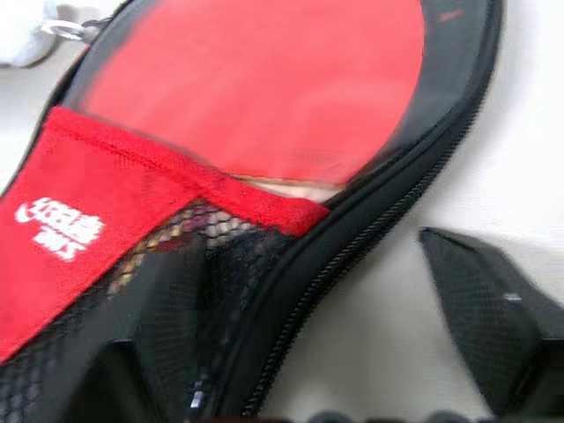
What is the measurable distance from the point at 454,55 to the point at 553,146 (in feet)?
0.137

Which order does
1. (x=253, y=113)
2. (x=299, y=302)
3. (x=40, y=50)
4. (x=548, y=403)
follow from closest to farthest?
(x=548, y=403) < (x=299, y=302) < (x=253, y=113) < (x=40, y=50)

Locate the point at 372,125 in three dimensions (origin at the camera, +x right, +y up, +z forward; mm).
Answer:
(29, 27, 108)

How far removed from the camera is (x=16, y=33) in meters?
0.201

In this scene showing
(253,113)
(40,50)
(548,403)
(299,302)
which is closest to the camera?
(548,403)

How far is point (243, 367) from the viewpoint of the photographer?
0.083 m

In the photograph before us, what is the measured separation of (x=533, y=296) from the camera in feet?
0.213

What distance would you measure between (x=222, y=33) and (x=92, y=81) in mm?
62

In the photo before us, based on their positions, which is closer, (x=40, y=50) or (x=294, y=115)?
(x=294, y=115)

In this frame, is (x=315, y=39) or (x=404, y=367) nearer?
(x=404, y=367)

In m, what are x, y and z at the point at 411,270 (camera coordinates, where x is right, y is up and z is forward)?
(0.040, -0.018, 0.103)

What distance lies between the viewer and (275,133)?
0.118 meters

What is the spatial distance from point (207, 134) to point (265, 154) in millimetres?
25

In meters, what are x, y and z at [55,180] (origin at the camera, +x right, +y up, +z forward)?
(-0.080, 0.011, 0.124)

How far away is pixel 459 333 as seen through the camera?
0.267 ft

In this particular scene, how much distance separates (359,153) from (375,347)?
0.056 m

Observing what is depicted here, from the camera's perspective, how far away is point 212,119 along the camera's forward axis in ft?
0.418

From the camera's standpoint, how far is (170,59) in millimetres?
147

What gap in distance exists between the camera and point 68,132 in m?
0.133

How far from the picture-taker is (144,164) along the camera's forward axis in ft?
0.393

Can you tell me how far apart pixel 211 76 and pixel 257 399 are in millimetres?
114

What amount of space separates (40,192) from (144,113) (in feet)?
0.157

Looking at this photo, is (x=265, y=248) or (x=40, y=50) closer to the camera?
(x=265, y=248)
